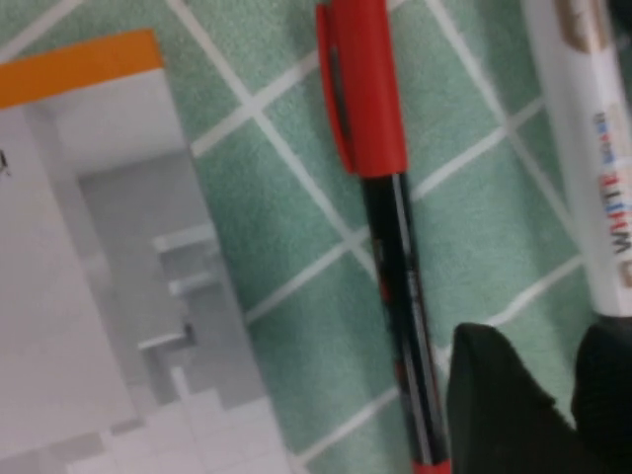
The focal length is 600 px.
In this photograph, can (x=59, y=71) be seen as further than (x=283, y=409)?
No

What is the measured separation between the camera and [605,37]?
0.409ft

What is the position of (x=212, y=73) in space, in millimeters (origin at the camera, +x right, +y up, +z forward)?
(-22, 38, 134)

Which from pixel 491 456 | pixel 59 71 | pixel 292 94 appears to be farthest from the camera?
pixel 292 94

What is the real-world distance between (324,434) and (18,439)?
7.1cm

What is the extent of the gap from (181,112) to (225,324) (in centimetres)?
4.8

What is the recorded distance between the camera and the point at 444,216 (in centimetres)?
14.5

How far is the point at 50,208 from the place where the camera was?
0.119m

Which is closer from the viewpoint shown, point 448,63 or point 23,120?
point 23,120

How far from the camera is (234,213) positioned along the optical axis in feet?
0.459

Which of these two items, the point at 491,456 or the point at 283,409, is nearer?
the point at 491,456

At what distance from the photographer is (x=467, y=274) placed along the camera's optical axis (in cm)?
14.8

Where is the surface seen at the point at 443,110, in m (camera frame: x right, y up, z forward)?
(0.031, 0.032, 0.140)

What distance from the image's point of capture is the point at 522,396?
0.276ft

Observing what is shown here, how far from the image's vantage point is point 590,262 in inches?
5.81

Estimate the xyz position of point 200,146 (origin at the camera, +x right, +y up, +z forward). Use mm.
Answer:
(-25, 22, 137)

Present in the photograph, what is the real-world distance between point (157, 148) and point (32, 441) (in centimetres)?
6.8

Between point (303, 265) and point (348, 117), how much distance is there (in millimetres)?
37

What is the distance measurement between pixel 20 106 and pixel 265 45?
52mm

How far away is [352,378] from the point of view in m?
0.151

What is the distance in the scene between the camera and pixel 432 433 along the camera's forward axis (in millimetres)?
146

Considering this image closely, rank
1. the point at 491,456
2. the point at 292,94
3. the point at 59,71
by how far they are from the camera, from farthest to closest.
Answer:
the point at 292,94 → the point at 59,71 → the point at 491,456

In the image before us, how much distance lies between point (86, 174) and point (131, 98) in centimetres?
1.7
